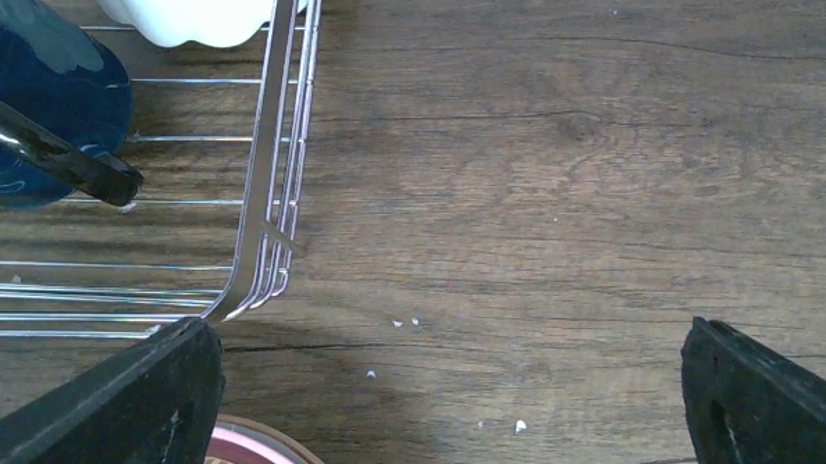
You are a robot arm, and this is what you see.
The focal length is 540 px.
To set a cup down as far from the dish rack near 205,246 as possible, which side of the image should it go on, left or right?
right

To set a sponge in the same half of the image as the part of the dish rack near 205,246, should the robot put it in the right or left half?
left

